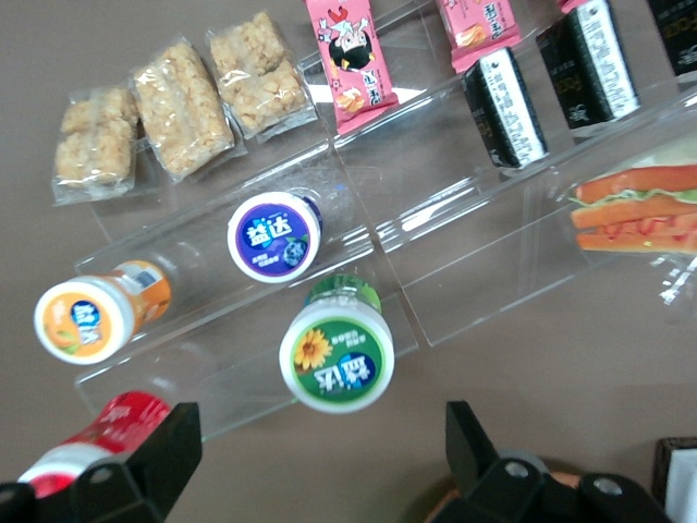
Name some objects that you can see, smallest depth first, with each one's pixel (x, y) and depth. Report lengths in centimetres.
1. packaged sandwich: [648, 204]; 22.0 cm
2. black snack package: [582, 53]; 26.1 cm
3. black snack package: [502, 110]; 26.5 cm
4. pink snack package: [475, 28]; 32.8 cm
5. pink snack package: [356, 72]; 33.2 cm
6. packaged sandwich: [95, 159]; 35.3 cm
7. packaged sandwich: [257, 78]; 35.5 cm
8. packaged sandwich: [185, 125]; 36.0 cm
9. clear plastic shelf: [415, 46]; 39.0 cm
10. clear plastic shelf: [427, 155]; 40.7 cm
11. clear plastic shelf: [120, 218]; 41.8 cm
12. clear plastic shelf: [191, 245]; 42.2 cm
13. clear plastic shelf: [461, 264]; 42.6 cm
14. clear plastic shelf: [228, 364]; 44.5 cm

